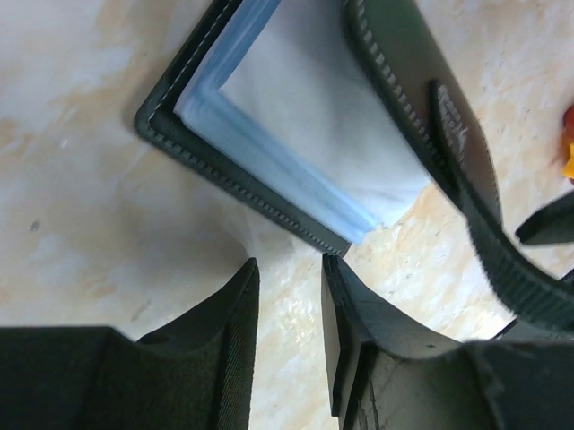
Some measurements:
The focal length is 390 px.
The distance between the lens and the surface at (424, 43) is 0.110 m.
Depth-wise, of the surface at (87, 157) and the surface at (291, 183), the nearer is the surface at (87, 157).
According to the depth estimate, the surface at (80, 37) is 0.096 m from the camera.
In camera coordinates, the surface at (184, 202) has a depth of 0.127 m.
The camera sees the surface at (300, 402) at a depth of 0.207 m.
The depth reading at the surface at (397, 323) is 0.083 m.
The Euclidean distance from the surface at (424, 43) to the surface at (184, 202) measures 0.088 m.
